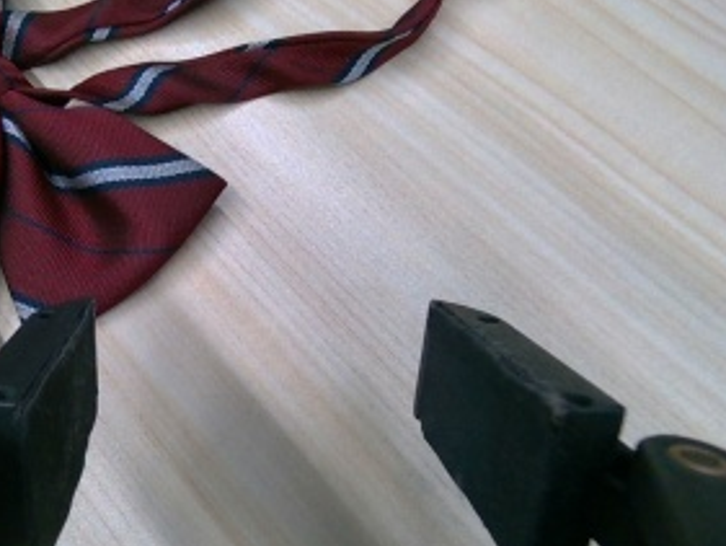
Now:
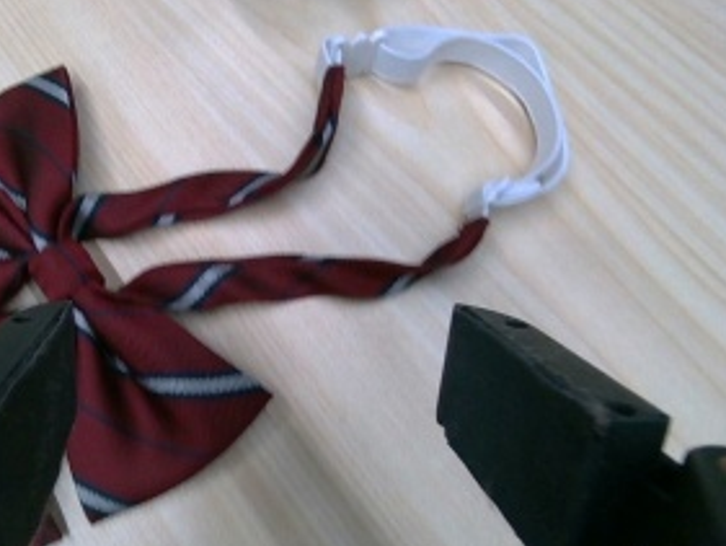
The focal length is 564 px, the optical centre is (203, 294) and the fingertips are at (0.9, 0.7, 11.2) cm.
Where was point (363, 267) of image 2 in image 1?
[314, 47]
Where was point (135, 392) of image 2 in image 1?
[77, 200]
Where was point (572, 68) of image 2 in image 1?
out of view
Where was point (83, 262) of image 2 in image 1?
[13, 72]
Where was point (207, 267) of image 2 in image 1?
[146, 68]
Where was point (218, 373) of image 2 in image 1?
[164, 160]
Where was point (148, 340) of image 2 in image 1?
[85, 132]
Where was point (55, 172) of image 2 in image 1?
out of view
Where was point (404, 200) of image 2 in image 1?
out of view
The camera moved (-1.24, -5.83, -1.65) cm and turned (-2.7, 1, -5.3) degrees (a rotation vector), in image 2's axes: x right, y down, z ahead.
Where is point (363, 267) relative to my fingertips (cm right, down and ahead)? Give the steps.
Match in image 1: (314, 47)
Lens distortion: small
Corrected for the turn = (314, 47) rotated by (2.7, -1, 5.3) degrees = (330, 27)
Parallax in y = 27 - 267 = -240 px
Pixels from centre = 27 - 294 = -267 px
Depth = (focal length · move down - pixels from centre · move ahead) / parallax = (564 · (-5.83) - (-267) · (-1.65)) / (-240) = (-3288.12 - 440.55) / (-240) = -3728.67 / (-240) = 15.5 cm
Right of the camera = (x - centre x) · depth / focal length = (363 - 203) · 15.5 / 564 = 4.4 cm
Down from the camera = (y - centre y) · depth / focal length = (267 - 294) · 15.5 / 564 = -0.7 cm
From the fingertips = (right, down, depth) - fingertips = (4.4, -0.7, 15.5) - (0.9, 0.7, 11.2) = (3.5, -1.4, 4.3) cm
Is that point where the fingertips would close? no
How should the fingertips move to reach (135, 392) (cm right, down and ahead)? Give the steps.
Match in image 1: (77, 200)
Lens distortion: small
Corrected for the turn = (77, 200) rotated by (2.7, -1, 5.3) degrees = (76, 160)
Parallax in y = 160 - 392 = -232 px
Pixels from centre = 160 - 294 = -134 px
Depth = (focal length · move down - pixels from centre · move ahead) / parallax = (564 · (-5.83) - (-134) · (-1.65)) / (-232) = (-3288.12 - 221.1) / (-232) = -3509.22 / (-232) = 15.1 cm
Right of the camera = (x - centre x) · depth / focal length = (135 - 203) · 15.1 / 564 = -1.8 cm
Down from the camera = (y - centre y) · depth / focal length = (392 - 294) · 15.1 / 564 = 2.6 cm
From the fingertips = (right, down, depth) - fingertips = (-1.8, 2.6, 15.1) - (0.9, 0.7, 11.2) = (-2.7, 1.9, 3.9) cm
Is that point where the fingertips would close? no
